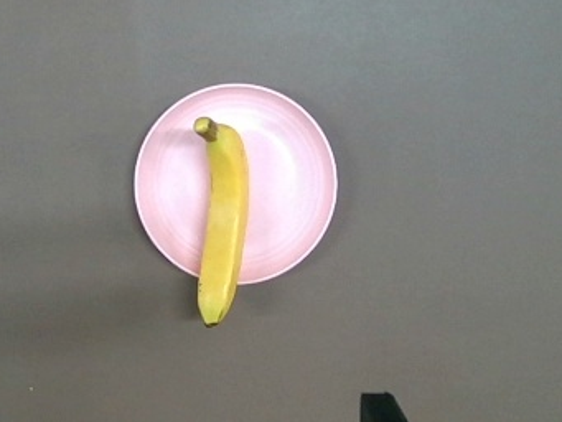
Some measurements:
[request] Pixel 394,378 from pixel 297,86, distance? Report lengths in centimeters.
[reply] approximately 31.9 centimeters
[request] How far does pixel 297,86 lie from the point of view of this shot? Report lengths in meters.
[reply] approximately 0.630 meters
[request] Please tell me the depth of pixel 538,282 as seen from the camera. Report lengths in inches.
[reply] approximately 26.9 inches
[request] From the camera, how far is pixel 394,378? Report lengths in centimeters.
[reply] approximately 68.9 centimeters
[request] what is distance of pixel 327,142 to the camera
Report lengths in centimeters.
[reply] approximately 62.1 centimeters
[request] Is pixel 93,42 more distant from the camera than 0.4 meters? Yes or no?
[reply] yes
